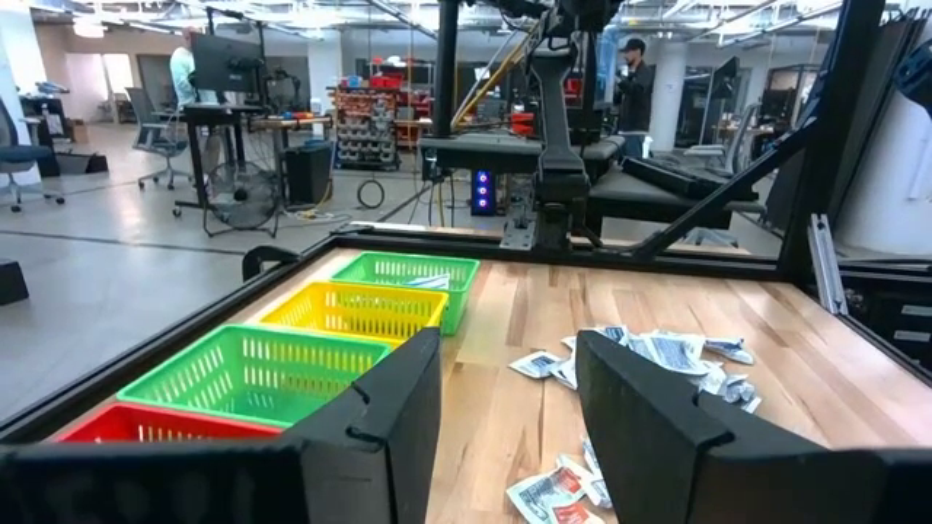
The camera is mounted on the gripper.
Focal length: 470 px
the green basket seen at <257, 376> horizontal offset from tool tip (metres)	0.19 to the left
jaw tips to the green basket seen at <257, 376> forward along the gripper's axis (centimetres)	25
